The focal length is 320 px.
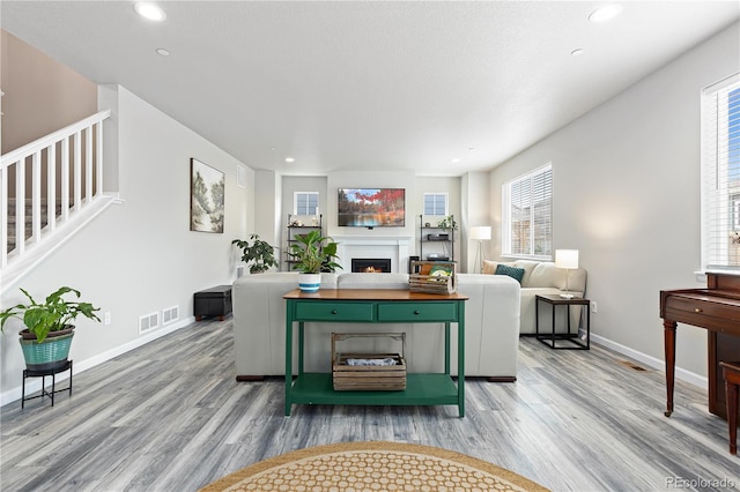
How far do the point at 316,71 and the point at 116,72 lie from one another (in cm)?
187

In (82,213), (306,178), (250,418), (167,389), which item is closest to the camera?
(250,418)

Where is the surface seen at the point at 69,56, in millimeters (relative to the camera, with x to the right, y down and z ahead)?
(-2564, -1625, 2771)

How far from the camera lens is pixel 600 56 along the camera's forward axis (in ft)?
8.87

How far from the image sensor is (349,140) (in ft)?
16.4

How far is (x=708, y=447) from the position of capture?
69.7 inches

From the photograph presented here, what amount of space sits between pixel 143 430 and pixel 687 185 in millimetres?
4356

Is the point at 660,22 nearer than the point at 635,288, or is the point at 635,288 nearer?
the point at 660,22

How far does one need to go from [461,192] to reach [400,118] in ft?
12.5

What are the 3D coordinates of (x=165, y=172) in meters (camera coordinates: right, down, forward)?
(-2.52, -0.90, 4.00)

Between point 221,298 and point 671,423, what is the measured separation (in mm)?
4819

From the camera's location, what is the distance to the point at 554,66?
2.87 meters

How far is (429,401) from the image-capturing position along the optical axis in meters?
2.05

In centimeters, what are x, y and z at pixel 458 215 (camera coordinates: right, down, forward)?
(206, -71, 757)

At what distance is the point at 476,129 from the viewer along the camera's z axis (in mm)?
4504

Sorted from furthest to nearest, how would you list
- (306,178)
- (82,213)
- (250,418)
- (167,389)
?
1. (306,178)
2. (82,213)
3. (167,389)
4. (250,418)

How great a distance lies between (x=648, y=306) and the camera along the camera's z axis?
10.0ft

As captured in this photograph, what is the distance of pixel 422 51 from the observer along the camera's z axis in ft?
8.69

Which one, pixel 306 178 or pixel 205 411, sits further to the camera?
pixel 306 178

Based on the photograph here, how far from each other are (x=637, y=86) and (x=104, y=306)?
18.3 feet

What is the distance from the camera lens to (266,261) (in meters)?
6.24

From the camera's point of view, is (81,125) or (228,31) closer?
(228,31)

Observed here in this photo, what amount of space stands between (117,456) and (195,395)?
690 mm
